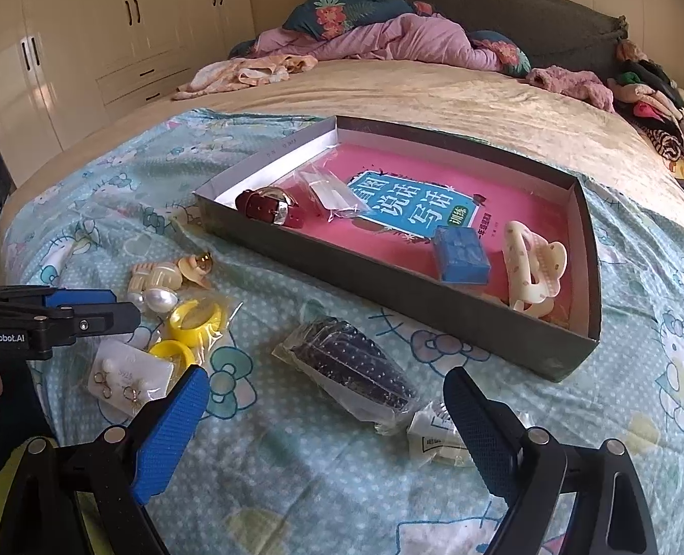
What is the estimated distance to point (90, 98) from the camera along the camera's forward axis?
1266 mm

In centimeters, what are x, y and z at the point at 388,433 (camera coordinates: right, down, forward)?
(2.4, 7.6, 13.9)

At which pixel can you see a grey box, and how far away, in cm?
[410, 298], 16.9 cm

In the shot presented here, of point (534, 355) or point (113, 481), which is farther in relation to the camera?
point (534, 355)

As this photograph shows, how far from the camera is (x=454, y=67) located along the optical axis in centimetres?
106.7

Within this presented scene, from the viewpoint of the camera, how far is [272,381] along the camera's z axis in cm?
16.1

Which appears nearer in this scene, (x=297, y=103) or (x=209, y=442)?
(x=209, y=442)

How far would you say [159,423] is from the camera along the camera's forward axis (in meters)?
0.072

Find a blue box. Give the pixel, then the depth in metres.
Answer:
(461, 255), 0.181 metres

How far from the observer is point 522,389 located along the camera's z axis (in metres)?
0.146

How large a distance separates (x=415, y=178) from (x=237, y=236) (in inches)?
7.28

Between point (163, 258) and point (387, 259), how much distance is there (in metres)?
0.185

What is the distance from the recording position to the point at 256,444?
0.441ft

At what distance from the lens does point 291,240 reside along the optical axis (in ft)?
0.628

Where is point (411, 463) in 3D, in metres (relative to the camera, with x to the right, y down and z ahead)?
(0.034, 0.089, 0.128)

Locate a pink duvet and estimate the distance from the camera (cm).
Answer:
(395, 39), 111.8 cm

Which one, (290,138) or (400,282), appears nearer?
(400,282)

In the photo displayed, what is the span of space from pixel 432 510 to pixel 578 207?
27.3 centimetres

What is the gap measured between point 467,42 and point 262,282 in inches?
59.35

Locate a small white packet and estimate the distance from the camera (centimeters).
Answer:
(436, 440), 12.4 centimeters

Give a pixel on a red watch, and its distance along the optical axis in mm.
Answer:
(268, 207), 185 mm

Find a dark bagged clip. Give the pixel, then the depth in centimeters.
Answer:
[354,364], 13.8 centimeters

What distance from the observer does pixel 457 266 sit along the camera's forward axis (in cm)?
17.7
